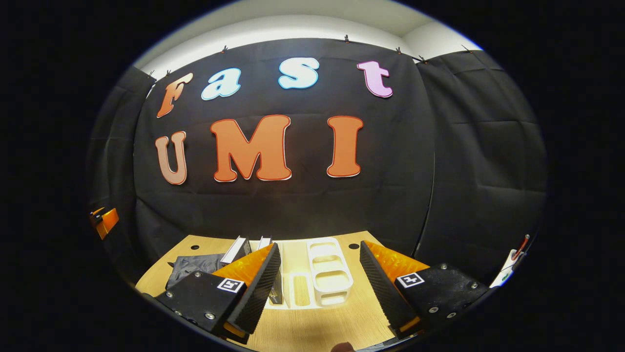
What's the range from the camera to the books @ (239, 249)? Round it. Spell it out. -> Thirty-four centimetres
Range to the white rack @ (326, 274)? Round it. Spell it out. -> Thirty-seven centimetres
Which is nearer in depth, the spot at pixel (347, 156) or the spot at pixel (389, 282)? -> The spot at pixel (389, 282)
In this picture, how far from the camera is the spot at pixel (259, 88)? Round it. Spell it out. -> Fifty-nine centimetres
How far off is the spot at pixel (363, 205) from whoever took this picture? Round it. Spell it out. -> Seventy-nine centimetres
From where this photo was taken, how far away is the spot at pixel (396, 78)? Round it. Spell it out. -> Sixty-three centimetres
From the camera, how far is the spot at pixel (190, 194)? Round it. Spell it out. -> Sixty-six centimetres
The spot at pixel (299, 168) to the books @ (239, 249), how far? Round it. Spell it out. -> Forty-seven centimetres
